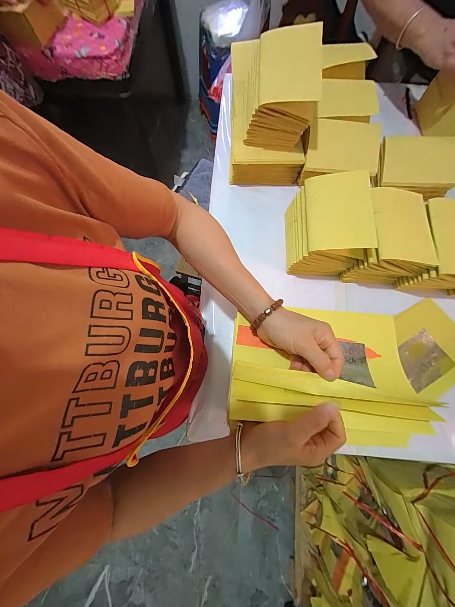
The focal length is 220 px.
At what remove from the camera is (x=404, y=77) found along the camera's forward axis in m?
0.660

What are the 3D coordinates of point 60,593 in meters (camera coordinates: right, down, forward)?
(-0.817, 1.419, 1.068)

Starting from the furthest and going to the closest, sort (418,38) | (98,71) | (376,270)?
(98,71) → (418,38) → (376,270)

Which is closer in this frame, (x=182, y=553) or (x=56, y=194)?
(x=56, y=194)

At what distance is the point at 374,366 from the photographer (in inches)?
11.78

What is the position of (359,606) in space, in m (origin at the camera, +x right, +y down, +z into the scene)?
(0.408, 0.936, 0.673)

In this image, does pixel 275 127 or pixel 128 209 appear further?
pixel 275 127

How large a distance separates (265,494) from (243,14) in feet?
8.494

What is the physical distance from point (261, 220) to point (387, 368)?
1.303 ft

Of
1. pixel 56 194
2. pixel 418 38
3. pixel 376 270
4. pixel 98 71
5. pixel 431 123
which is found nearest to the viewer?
pixel 56 194

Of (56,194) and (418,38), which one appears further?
(418,38)

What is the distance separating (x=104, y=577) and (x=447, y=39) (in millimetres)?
2287

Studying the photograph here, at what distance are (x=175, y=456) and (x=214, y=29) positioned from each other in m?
2.115

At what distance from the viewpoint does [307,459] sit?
223 millimetres

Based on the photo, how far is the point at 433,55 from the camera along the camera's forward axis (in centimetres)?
50.1

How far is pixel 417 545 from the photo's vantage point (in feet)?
1.588

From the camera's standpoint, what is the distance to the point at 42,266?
14.5 cm

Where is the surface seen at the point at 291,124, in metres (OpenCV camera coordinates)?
(0.134, -0.373, 0.455)

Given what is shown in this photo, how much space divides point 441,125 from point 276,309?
2.350 feet

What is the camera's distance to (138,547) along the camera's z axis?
1123 mm

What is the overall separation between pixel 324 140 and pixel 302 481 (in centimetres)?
138.7

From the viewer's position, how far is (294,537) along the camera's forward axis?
103.8 cm

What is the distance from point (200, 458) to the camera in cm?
26.3
